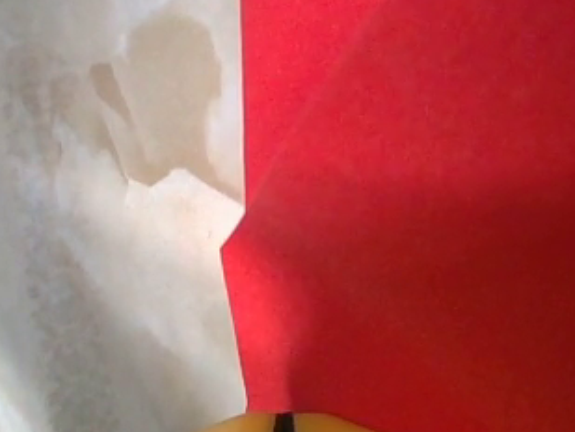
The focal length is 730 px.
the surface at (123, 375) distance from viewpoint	14.8 cm
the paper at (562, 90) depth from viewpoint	5.9 cm
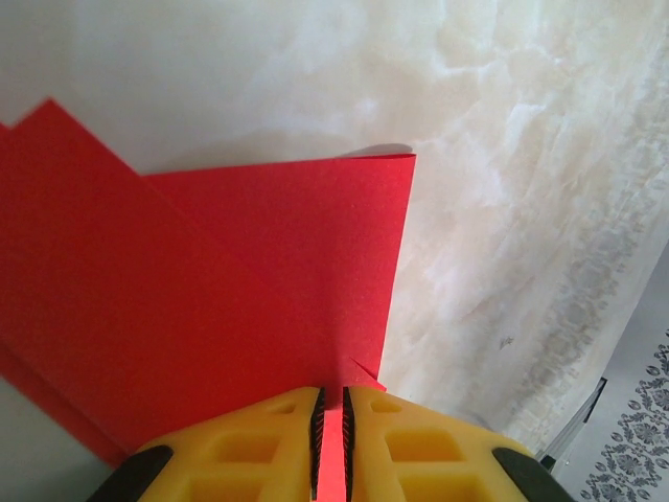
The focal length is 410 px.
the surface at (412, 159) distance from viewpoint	8.3 cm
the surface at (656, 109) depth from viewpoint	20.7 cm
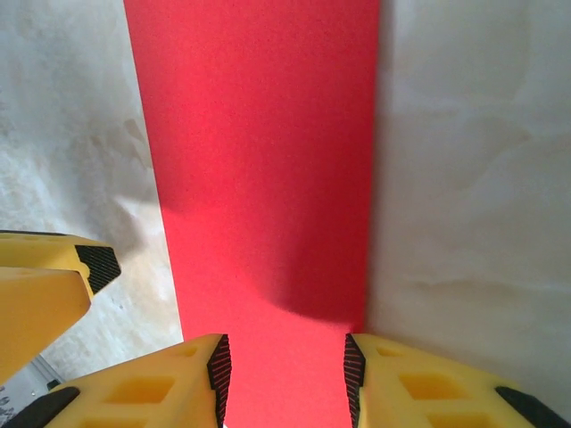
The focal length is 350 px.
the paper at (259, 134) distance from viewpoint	9.8 cm
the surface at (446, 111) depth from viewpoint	6.7 cm
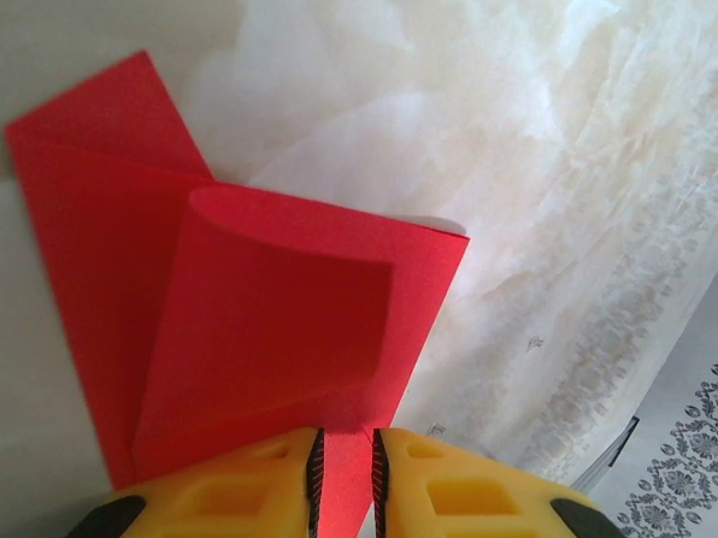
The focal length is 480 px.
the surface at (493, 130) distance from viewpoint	9.1 cm
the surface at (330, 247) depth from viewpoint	7.1 cm
